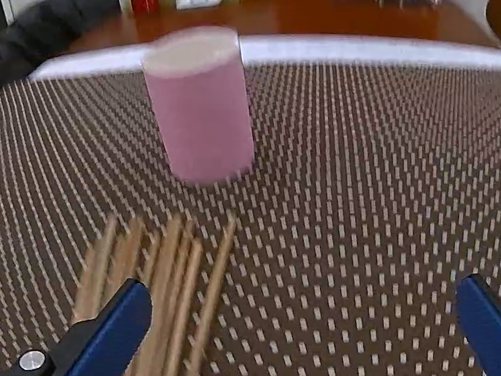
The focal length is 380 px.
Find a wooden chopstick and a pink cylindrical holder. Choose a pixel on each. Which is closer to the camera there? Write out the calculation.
Wooden chopstick: pixel (203, 330), depth ≈ 21.6 cm
Pink cylindrical holder: pixel (193, 70), depth ≈ 25.2 cm
Depths: 21.6 < 25.2
Answer: wooden chopstick
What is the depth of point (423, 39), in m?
0.562
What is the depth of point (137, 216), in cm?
29.0
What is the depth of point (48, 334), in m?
0.206
